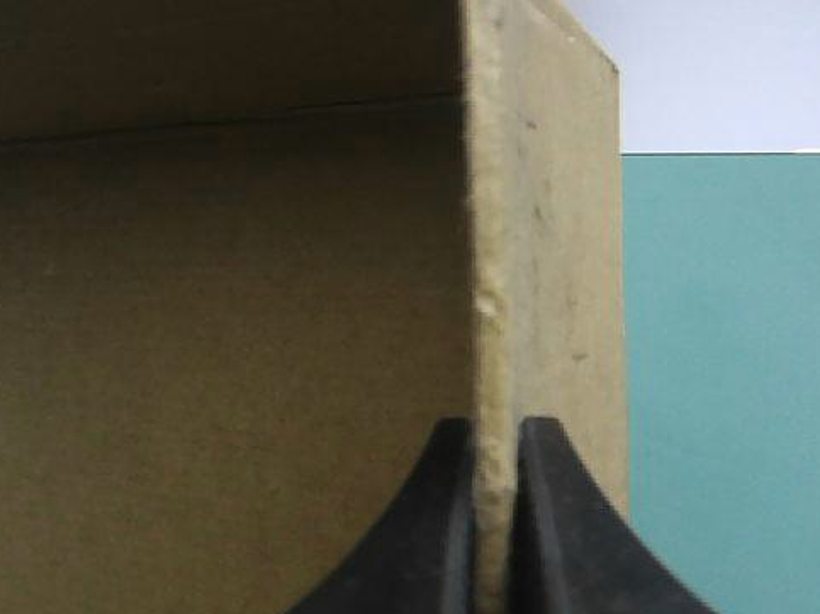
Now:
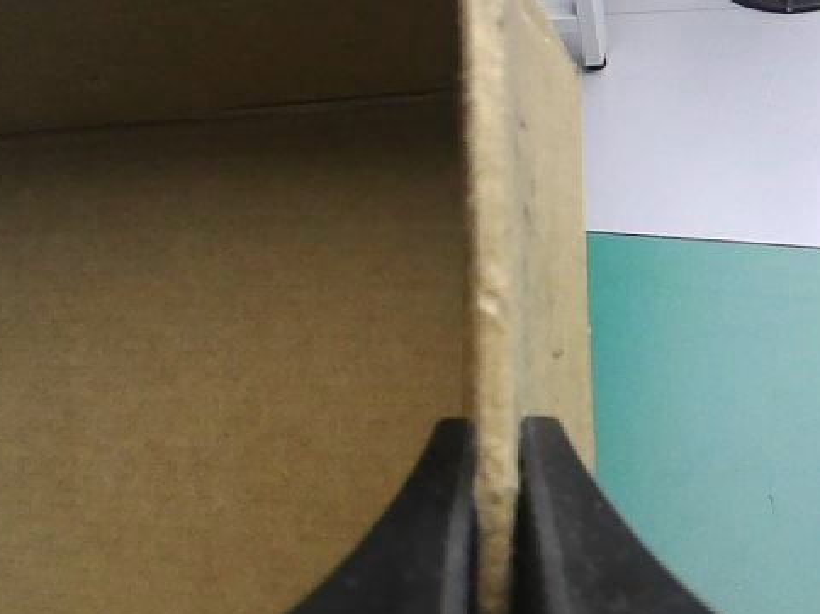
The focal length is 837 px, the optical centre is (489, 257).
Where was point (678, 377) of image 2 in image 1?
hidden
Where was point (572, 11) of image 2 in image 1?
out of view
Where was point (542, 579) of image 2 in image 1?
on the gripper
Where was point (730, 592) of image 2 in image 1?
hidden
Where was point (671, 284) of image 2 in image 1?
hidden
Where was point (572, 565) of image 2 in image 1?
on the gripper
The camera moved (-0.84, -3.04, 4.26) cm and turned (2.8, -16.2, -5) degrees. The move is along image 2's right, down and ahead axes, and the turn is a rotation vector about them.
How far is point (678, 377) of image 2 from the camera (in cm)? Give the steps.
Same point in image 1: hidden, so can't triangulate
Estimated depth ~ 59.8 cm
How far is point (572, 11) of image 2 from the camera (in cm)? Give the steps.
Same point in image 1: out of view, so can't triangulate
Estimated depth ~ 248.8 cm
